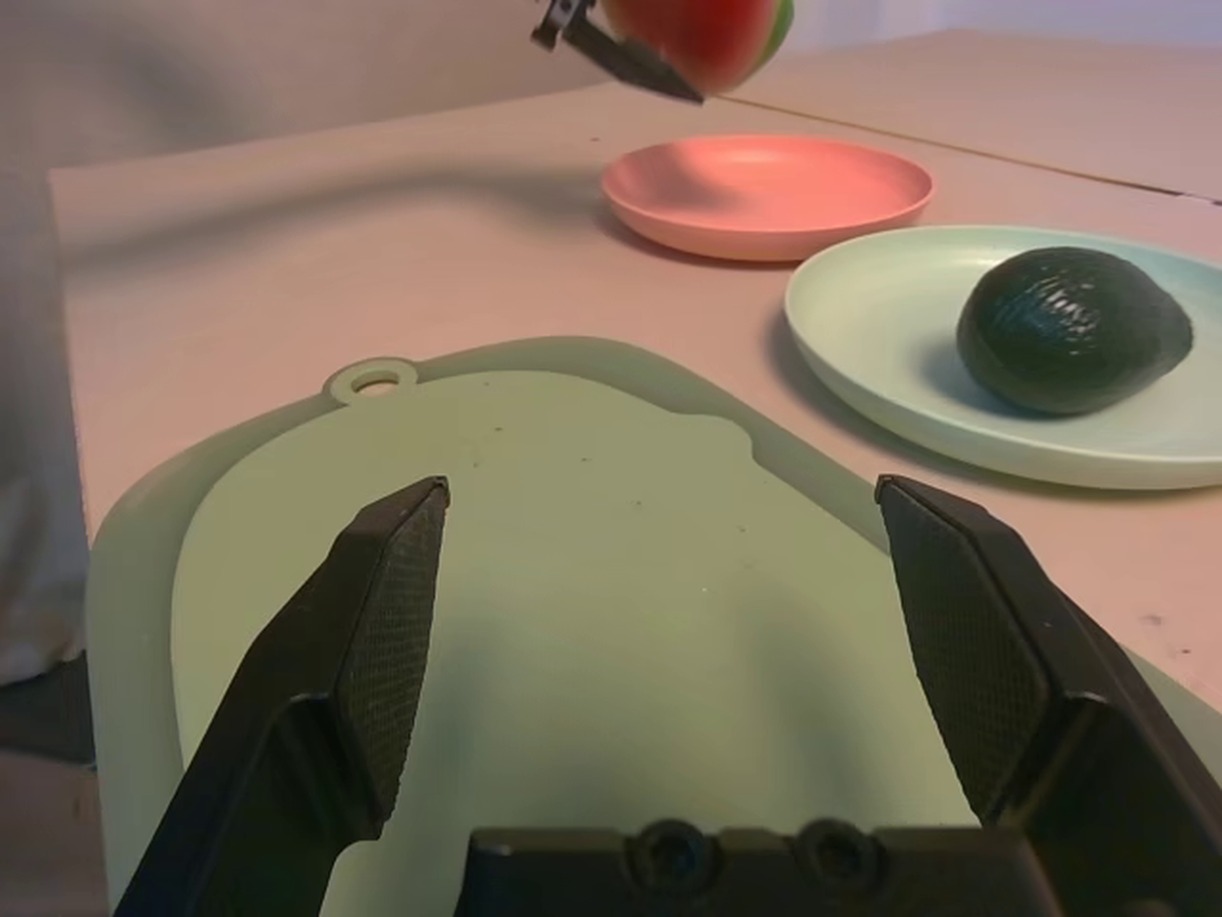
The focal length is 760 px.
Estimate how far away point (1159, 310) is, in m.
0.22
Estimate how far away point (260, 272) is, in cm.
36.9
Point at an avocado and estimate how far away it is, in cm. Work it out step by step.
Location: (1066, 329)
Opposite edges: (1031, 250), (1109, 406)
Span in pixels = sqrt((1109 - 1031)**2 + (406 - 250)**2) = 174 px
Real span ~ 5.3 cm
Distance = focal length * real span / span in pixels = 760 * 5.3 / 174 = 23.1 cm
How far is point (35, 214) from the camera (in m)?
0.71
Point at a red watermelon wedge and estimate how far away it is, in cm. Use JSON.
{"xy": [715, 39], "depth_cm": 32.0}
